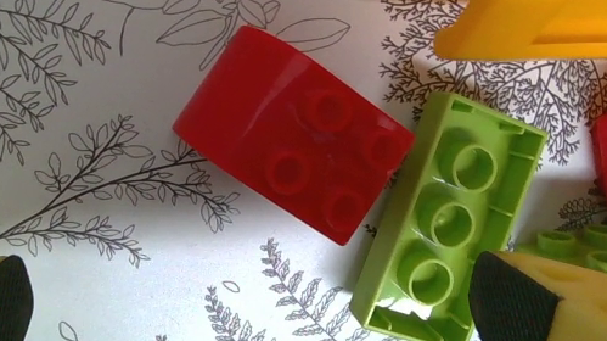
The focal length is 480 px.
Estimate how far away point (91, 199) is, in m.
0.118
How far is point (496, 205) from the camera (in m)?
0.129
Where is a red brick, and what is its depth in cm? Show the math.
Location: (292, 133)
Edge pixels: (208, 74), (381, 192)
Span in pixels = √((381 - 208)² + (192 - 74)²) = 209 px
Actual span ≈ 5.0 cm
Distance = focal length · actual span / span in pixels = 480 · 5.0 / 209 = 11.5 cm
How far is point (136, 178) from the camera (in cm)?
12.0
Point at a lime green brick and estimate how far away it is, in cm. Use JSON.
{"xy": [450, 218], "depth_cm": 12.7}
